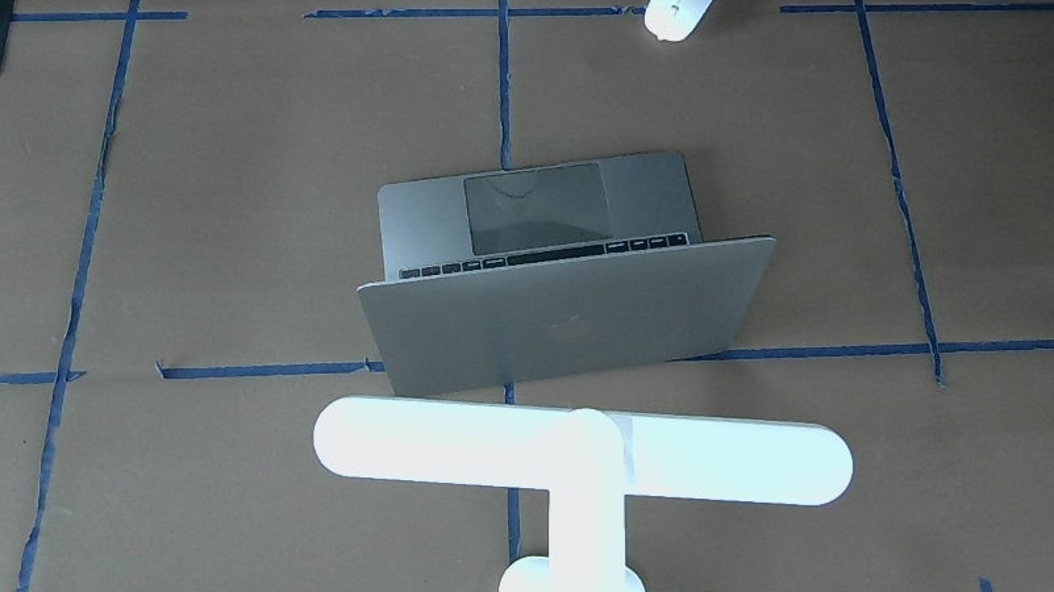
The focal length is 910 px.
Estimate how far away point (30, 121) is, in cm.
91.9
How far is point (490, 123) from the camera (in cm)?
93.7
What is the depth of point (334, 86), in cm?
95.1
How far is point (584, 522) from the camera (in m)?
0.438
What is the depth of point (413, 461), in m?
0.462
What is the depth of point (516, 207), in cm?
88.9
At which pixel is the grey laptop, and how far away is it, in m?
(499, 278), 0.648 m
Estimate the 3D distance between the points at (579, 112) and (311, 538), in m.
0.486
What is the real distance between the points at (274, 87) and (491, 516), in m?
0.495
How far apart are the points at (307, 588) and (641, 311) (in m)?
0.360
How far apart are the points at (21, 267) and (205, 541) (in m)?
0.323
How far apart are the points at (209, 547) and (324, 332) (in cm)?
20.5
